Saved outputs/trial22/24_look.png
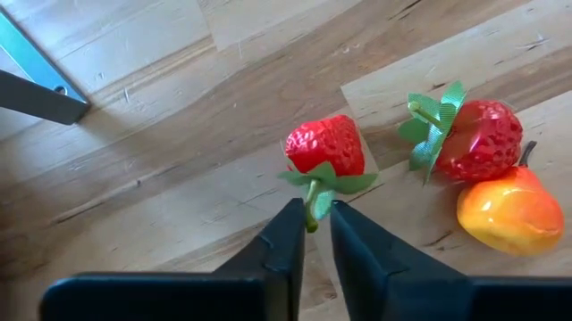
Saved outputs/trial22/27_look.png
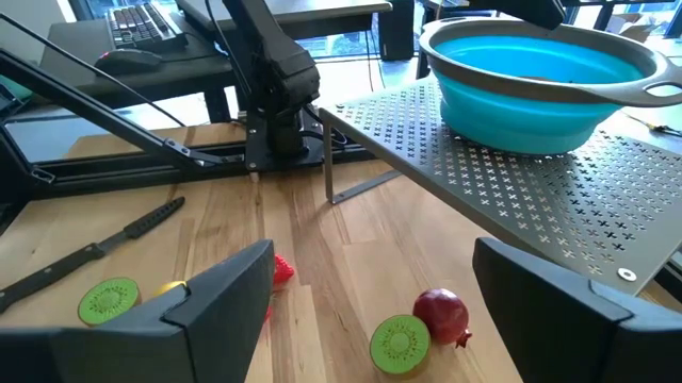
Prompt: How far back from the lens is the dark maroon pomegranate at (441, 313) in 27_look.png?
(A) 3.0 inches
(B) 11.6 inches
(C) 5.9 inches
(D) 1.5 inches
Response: B

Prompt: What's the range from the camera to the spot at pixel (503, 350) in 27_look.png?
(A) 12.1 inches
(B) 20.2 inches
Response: A

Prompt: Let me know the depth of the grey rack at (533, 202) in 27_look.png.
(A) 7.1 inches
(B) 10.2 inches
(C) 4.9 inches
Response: B

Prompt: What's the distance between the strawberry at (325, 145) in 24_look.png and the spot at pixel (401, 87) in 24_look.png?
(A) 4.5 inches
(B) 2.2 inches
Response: B

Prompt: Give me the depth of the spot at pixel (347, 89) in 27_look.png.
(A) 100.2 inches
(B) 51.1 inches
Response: A

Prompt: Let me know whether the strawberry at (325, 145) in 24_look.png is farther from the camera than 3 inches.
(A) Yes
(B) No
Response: A

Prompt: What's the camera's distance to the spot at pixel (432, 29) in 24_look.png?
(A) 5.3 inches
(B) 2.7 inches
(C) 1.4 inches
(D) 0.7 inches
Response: A

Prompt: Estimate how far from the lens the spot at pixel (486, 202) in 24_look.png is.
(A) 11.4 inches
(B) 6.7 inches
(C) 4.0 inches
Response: C

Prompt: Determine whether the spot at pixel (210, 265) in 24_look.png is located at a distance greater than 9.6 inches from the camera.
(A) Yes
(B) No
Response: B

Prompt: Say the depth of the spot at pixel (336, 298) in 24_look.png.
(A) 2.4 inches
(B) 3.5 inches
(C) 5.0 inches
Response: C

